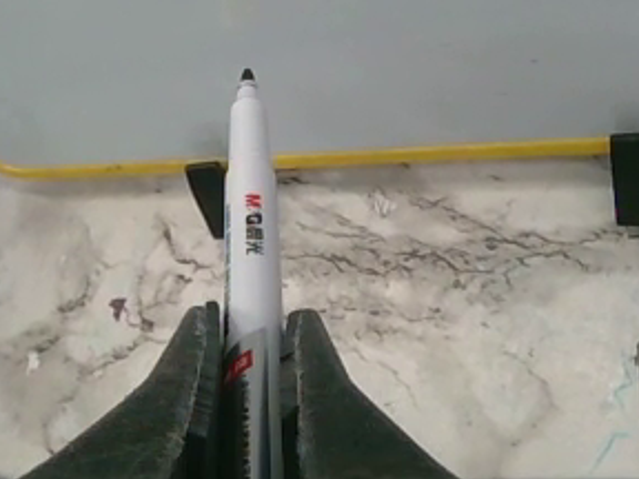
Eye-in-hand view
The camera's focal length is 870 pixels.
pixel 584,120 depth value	25 cm.
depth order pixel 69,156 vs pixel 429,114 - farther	Pixel 69,156.
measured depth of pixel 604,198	27 cm.
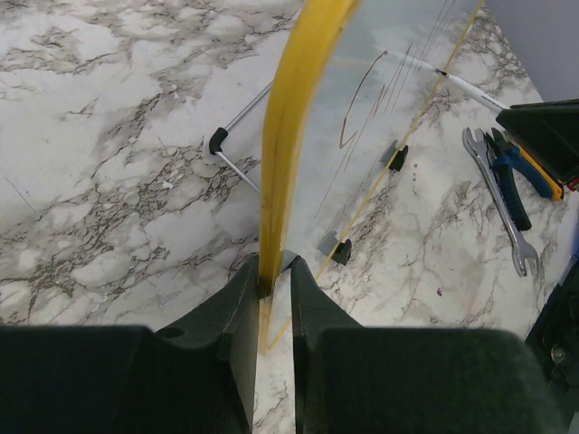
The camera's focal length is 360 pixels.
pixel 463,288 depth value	43 cm.
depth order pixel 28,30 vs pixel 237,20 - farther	Pixel 237,20.
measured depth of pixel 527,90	61 cm.
